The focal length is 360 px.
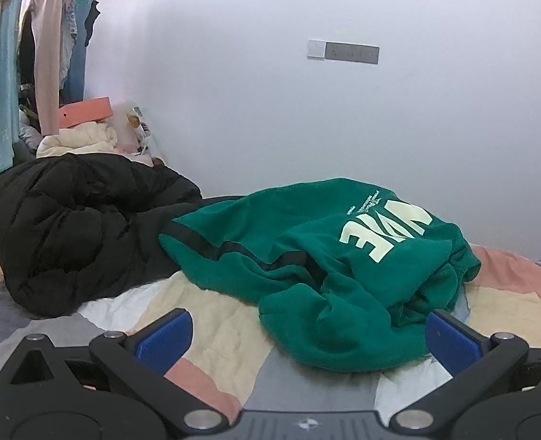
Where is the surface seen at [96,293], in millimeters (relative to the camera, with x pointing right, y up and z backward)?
(-311, -125, -572)

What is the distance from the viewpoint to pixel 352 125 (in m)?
1.695

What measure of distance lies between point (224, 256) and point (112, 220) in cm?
23.5

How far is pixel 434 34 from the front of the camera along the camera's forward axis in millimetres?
1440

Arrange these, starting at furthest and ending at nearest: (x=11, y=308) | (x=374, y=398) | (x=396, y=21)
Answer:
(x=396, y=21), (x=11, y=308), (x=374, y=398)

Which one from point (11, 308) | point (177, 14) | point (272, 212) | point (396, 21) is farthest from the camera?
point (177, 14)

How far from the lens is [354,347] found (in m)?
0.411

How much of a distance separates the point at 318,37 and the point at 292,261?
1.396 m

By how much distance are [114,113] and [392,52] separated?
5.174ft

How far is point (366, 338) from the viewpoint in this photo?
1.385ft

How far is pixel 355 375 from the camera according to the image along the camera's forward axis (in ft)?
1.460

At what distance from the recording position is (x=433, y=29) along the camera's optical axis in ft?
4.706

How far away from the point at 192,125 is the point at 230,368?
5.439ft

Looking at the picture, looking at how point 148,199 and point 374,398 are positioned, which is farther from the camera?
point 148,199

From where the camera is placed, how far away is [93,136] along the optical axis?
67.29 inches

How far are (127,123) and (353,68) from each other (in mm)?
1284

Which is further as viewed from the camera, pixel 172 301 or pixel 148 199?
pixel 148 199

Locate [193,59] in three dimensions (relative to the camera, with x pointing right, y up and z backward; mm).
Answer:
(-435, 868, -1785)

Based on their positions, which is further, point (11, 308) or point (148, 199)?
point (148, 199)

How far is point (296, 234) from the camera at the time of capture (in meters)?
0.643

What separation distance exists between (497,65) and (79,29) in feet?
6.843

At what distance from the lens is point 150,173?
2.910 ft

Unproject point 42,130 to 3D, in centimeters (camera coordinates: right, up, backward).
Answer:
(-101.2, 39.4, -131.4)
